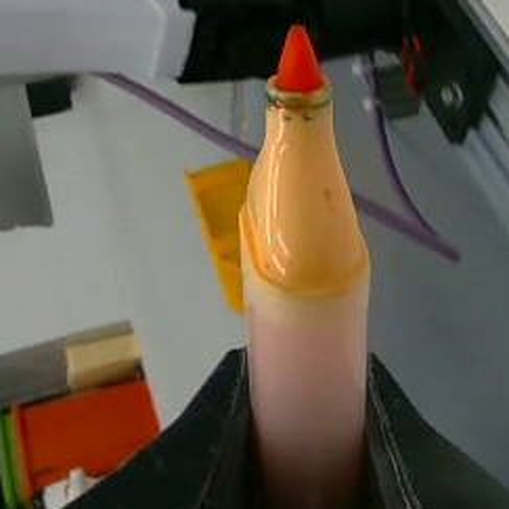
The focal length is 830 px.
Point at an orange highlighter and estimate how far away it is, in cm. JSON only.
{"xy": [304, 250], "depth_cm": 9.4}
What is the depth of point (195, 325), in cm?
233.0
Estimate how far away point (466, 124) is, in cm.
47.0
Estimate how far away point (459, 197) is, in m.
0.52
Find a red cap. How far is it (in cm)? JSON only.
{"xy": [298, 76], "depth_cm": 9.1}
